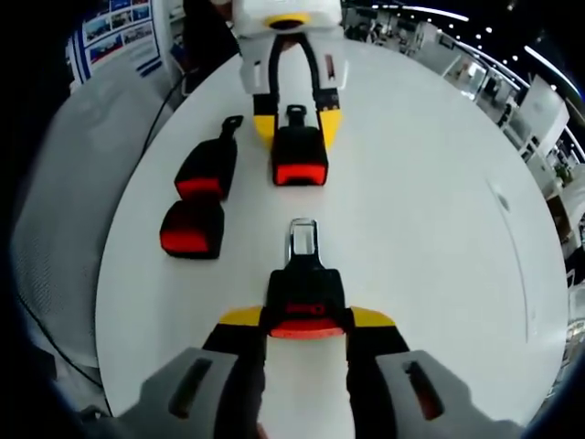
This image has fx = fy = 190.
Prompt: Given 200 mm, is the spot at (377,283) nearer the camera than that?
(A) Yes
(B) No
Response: A

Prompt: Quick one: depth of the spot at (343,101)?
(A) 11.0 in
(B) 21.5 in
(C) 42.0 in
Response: A

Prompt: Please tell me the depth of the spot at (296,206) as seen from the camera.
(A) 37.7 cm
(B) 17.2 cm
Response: B

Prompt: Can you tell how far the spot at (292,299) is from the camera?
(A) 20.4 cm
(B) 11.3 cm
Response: B

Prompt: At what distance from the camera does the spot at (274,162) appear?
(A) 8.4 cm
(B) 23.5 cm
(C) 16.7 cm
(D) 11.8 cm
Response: C

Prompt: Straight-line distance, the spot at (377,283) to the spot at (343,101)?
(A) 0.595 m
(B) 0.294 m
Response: B

